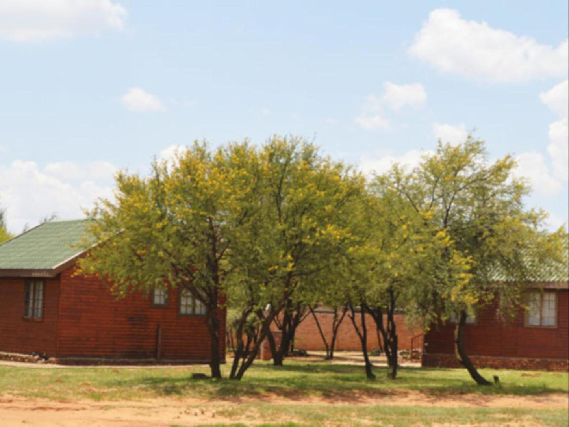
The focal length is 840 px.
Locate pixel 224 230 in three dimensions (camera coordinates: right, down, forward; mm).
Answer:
(-1696, 482, 23641)

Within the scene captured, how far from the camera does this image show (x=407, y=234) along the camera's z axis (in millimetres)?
27266

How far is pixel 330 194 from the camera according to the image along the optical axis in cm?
2469

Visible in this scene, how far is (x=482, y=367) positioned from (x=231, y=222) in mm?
17570

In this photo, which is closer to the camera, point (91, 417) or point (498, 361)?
point (91, 417)

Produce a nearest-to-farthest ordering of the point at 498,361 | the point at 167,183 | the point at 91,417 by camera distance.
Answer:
the point at 91,417 → the point at 167,183 → the point at 498,361

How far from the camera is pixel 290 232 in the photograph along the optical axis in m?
23.8

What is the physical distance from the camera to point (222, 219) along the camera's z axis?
23.5 m

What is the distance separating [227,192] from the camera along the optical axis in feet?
74.9

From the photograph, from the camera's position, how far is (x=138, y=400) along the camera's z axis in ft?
68.1

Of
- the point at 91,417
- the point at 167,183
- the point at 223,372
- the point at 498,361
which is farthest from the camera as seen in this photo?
the point at 498,361

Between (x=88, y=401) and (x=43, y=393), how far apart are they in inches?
54.4

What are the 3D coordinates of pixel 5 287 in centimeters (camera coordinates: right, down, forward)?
(-1103, 292, 3322)

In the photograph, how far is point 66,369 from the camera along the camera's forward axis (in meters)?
27.2

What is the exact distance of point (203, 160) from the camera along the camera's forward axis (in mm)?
24609

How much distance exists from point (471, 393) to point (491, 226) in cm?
543

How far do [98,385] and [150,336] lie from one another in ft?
31.9

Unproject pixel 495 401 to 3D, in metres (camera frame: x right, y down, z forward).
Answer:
(6.13, 5.48, 24.44)

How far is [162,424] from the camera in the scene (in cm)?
1644

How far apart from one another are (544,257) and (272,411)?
1232 cm

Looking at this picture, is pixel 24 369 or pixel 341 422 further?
pixel 24 369

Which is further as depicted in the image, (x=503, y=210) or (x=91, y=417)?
(x=503, y=210)

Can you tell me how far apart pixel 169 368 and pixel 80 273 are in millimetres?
4634
